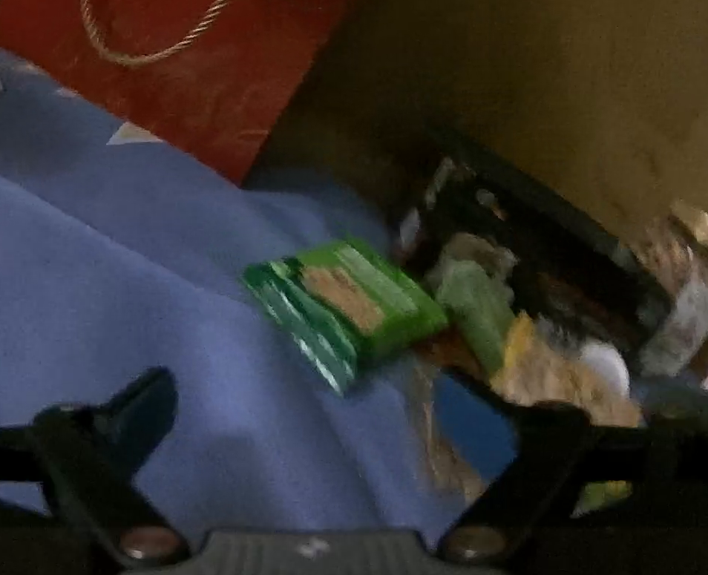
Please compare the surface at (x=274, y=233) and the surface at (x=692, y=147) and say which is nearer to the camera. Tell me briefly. The surface at (x=274, y=233) sits closer.
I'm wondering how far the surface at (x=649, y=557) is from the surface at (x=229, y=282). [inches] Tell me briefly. ~8.1 in
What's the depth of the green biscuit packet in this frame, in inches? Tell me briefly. I'd estimate 9.1 in.
